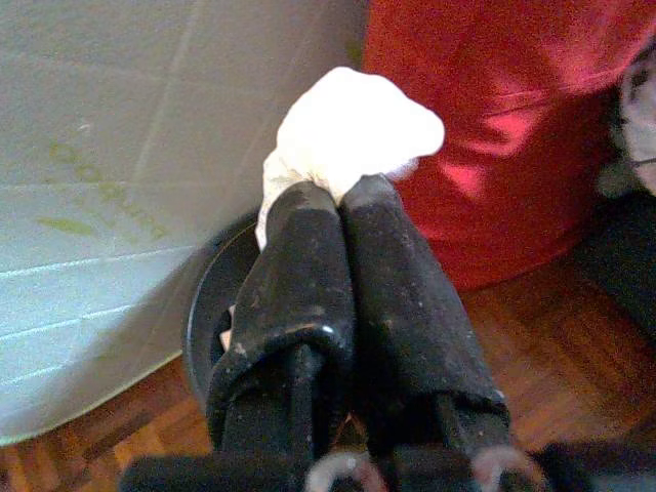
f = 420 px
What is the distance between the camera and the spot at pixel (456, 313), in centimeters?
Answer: 6.0cm.
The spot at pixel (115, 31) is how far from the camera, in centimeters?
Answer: 23.3cm, roughly.
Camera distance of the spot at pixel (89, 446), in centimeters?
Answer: Somewhere near 66.1cm.
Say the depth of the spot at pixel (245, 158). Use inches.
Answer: Around 15.3in.
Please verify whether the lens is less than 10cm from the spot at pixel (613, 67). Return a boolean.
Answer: false
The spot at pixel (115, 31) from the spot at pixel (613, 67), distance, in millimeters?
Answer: My estimate is 338mm.
